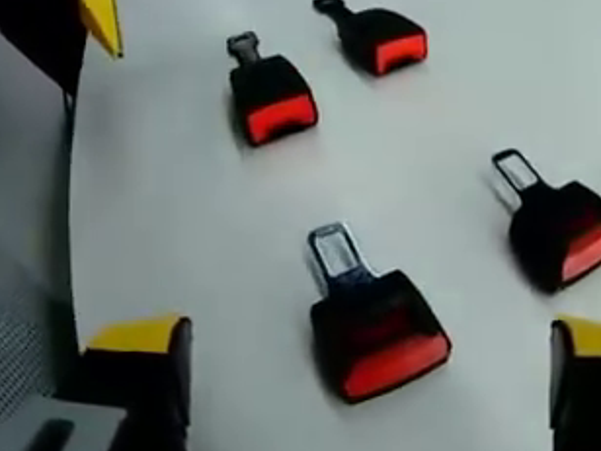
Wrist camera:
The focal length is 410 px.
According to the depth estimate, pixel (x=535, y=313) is 6.8 in from the camera.
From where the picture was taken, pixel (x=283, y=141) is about 10.5 in away.
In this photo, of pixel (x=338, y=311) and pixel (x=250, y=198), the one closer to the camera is pixel (x=338, y=311).
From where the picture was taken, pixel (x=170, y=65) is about 13.9 in away.
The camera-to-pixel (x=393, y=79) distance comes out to 11.3 in.
